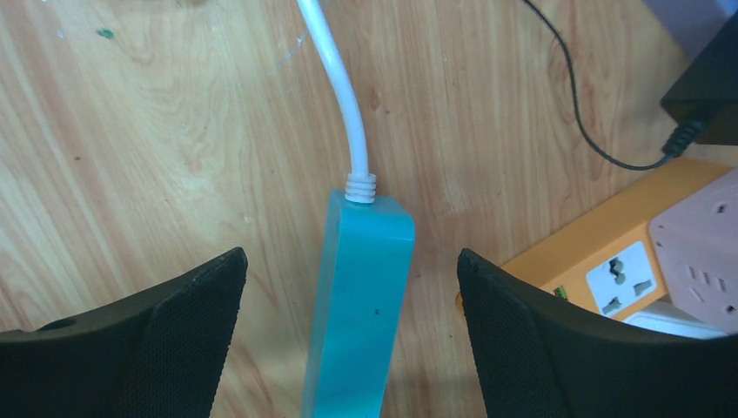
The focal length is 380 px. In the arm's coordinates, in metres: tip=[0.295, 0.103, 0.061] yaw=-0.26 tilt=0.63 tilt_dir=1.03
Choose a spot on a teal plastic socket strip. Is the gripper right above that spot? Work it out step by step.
Teal plastic socket strip: at (357, 296)
Going straight down, the gripper lands at: (350, 256)
Error right in the image ≈ 0.002 m
Error up in the image ≈ -0.015 m
Image right, in the arm's axes = (cos(yaw), sin(yaw)) = (cos(-0.26), sin(-0.26)) = (0.966, -0.257)
Image up, in the arm's axes = (-sin(yaw), cos(yaw)) = (0.257, 0.966)
Move = error right × image right + error up × image up = 0.002 × (0.966, -0.257) + (-0.015) × (0.257, 0.966) = (-0.002, -0.015) m
Goal = tip + move = (0.295, 0.103) + (-0.002, -0.015) = (0.293, 0.088) m
Distance to move = √((-0.002)² + (-0.015)²) = 0.015 m
Lined up (within 0.02 m)? 0.015 < 0.02, so yes
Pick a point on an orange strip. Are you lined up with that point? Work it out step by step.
Orange strip: at (600, 235)
Going straight down, the gripper lands at: (350, 256)
Error right in the image ≈ 0.134 m
Error up in the image ≈ -0.008 m, ignoring height (the point only appears above the landing spot because of the viewpoint)
Image right, in the arm's axes = (cos(yaw), sin(yaw)) = (cos(-0.26), sin(-0.26)) = (0.966, -0.257)
Image up, in the arm's axes = (-sin(yaw), cos(yaw)) = (0.257, 0.966)
Move = error right × image right + error up × image up = 0.134 × (0.966, -0.257) + (-0.008) × (0.257, 0.966) = (0.127, -0.042) m
Goal = tip + move = (0.295, 0.103) + (0.127, -0.042) = (0.422, 0.061) m
Distance to move = √(0.127² + (-0.042)²) = 0.134 m
Lined up (within 0.02 m)? 0.134 ≥ 0.02, so no
